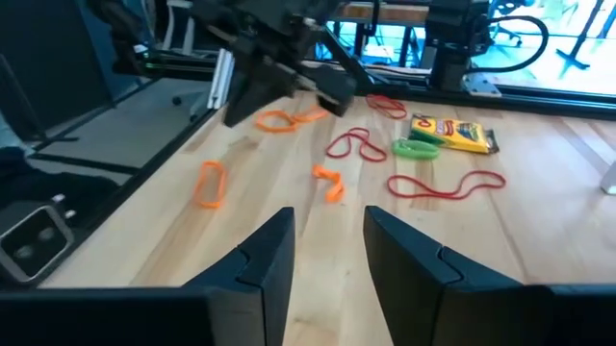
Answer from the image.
Prompt: Estimate the camera's range to the spot at pixel (x=244, y=175).
Response: Estimated at 35.8 centimeters.

Prompt: Check which of the spot at pixel (x=194, y=152) and the spot at pixel (x=136, y=156) is farther from the camera.
Response: The spot at pixel (x=136, y=156).

Prompt: Depth estimate for the spot at pixel (x=381, y=230), please.
Response: Close to 8.8 centimeters.

Prompt: From this vantage point, how far off is the spot at pixel (x=162, y=259)?
Response: Close to 26.1 centimeters.

Prompt: What distance separates the spot at pixel (x=507, y=82) from the camera?
Response: The camera is 57.1 centimeters from the spot at pixel (x=507, y=82).

Prompt: Tell me how far into the scene the spot at pixel (x=30, y=36) sits, measured from the camera.
Response: Somewhere near 190.1 centimeters.

